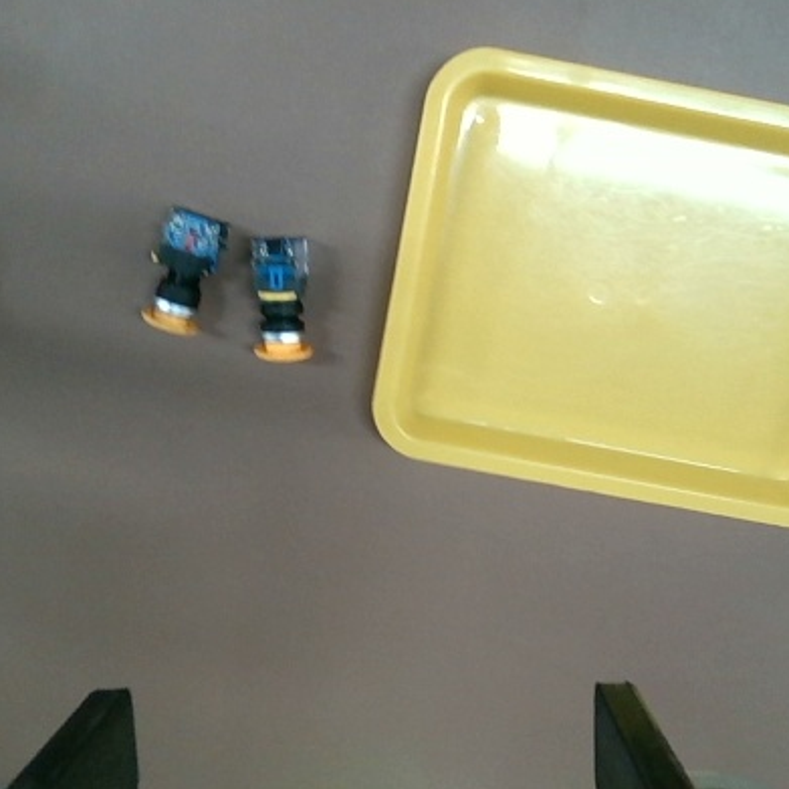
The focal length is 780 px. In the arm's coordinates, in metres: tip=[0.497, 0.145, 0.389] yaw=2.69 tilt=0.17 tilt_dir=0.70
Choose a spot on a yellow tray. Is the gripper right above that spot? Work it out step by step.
Yellow tray: at (660, 283)
Spot straight below the gripper: (434, 346)
Offset right in the picture ≈ 0.152 m
Offset up in the picture ≈ 0.042 m
Picture right, in the arm's axes = (cos(yaw), sin(yaw)) = (cos(2.69), sin(2.69)) = (-0.900, 0.436)
Picture up, in the arm's axes = (-sin(yaw), cos(yaw)) = (-0.436, -0.900)
Move = offset right * picture right + offset up * picture up = 0.152 * (-0.900, 0.436) + 0.042 * (-0.436, -0.900) = (-0.155, 0.028) m
Target = tip + move = (0.497, 0.145) + (-0.155, 0.028) = (0.342, 0.173) m
Distance to move = sqrt((-0.155)^2 + 0.028^2) = 0.158 m
Lined up (within 0.02 m)? 0.158 >= 0.02, so no
